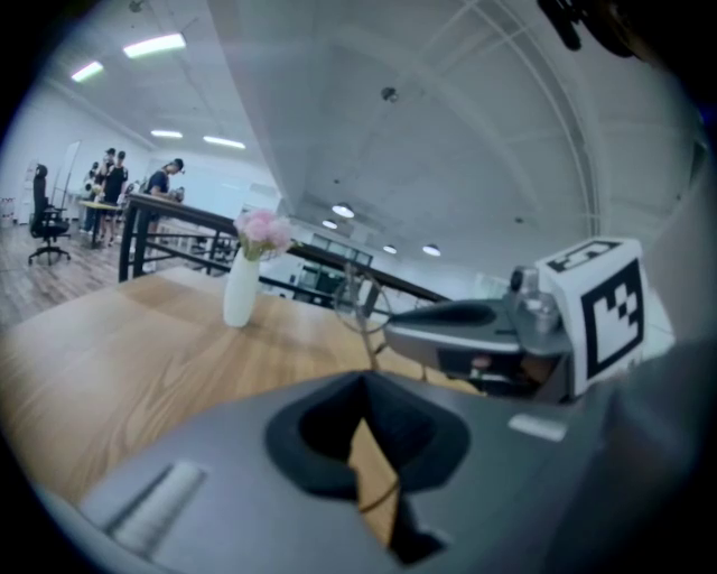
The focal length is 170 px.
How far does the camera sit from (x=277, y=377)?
0.281m

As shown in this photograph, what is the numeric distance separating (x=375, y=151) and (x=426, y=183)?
136.4 centimetres

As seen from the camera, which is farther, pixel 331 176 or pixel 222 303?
pixel 331 176

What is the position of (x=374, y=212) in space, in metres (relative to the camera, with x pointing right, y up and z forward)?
(0.517, 2.503, 5.366)

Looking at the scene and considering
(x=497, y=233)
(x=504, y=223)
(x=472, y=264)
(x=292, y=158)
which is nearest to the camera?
(x=292, y=158)

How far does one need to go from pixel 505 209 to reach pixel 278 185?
530.5 cm

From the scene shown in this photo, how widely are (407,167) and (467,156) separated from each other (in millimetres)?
1277

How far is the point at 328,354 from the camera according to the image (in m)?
0.429

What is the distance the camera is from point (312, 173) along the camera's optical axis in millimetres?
4016

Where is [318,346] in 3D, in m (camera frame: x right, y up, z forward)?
(-0.112, -0.166, 0.447)

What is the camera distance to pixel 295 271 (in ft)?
20.382

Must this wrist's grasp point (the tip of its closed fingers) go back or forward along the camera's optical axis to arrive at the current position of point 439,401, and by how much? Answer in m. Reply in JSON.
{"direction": "back", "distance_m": 0.053}

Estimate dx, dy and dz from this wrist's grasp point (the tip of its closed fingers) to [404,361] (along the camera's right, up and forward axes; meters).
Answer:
(0.147, -0.199, 0.425)

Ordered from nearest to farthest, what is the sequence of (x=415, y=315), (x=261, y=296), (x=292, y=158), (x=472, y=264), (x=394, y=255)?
(x=415, y=315), (x=261, y=296), (x=292, y=158), (x=472, y=264), (x=394, y=255)

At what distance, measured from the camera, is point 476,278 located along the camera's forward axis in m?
5.232

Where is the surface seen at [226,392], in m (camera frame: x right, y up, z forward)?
(-0.206, -0.165, 0.197)

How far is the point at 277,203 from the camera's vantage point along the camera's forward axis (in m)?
4.203

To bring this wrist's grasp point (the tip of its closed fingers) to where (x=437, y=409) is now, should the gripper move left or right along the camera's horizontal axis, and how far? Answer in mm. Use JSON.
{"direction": "right", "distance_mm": 22}

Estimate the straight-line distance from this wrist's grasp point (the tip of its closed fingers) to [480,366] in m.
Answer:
0.071

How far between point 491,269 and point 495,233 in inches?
69.09

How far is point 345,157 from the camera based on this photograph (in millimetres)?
3241

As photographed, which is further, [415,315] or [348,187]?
[348,187]

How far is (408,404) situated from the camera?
0.209 ft

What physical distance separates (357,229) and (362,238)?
1.272 feet

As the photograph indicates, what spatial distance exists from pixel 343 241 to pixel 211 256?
5.196m

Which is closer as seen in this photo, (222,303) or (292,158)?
(222,303)

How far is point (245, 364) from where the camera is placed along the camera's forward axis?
0.899ft
